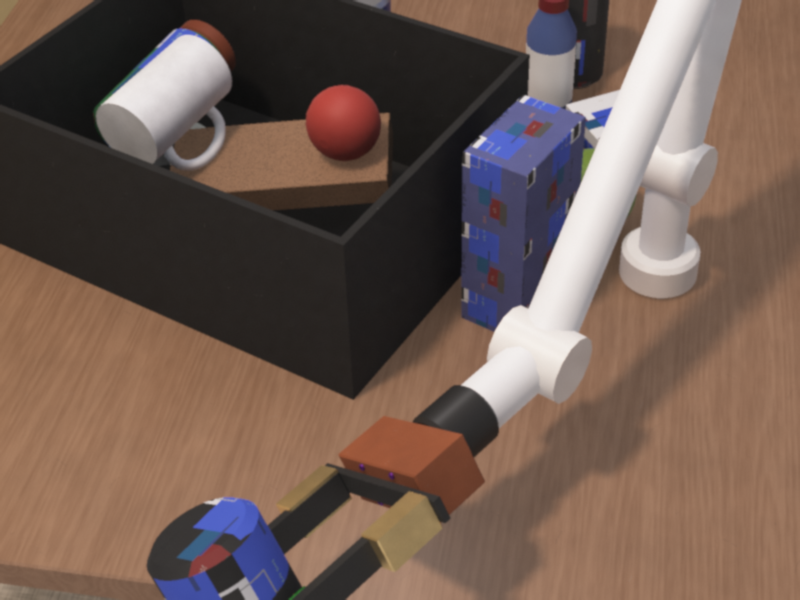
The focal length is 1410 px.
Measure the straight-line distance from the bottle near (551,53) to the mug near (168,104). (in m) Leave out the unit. 0.40
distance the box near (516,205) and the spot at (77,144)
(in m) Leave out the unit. 0.37
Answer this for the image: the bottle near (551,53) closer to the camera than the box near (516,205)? no
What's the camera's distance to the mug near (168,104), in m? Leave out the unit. 1.22
